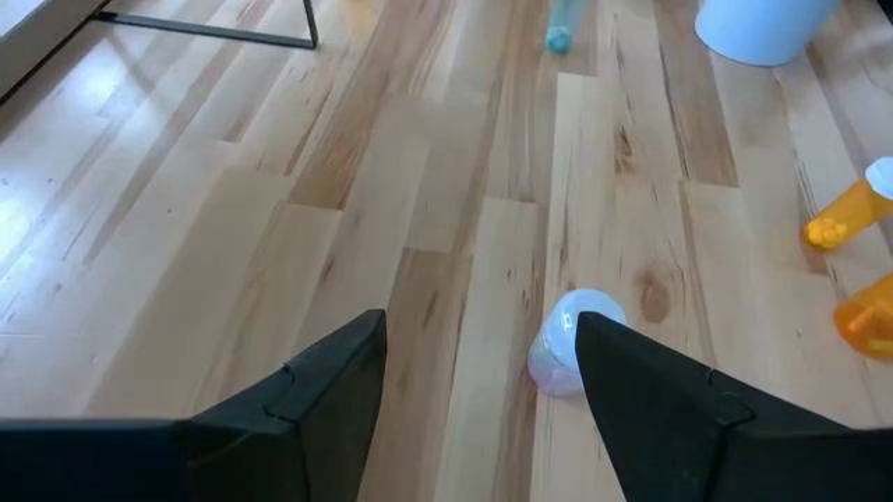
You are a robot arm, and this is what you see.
Q1. From the fingertips, how far forward (along the gripper axis) is the small orange bottle at (863, 204)?
a. 0.270 m b. 0.090 m c. 0.156 m d. 0.467 m
A1. c

Q2. How big is the sideways gap from the hand to the small orange bottle at (863, 204), and which way?
a. right 0.227 m b. left 0.227 m
A2. a

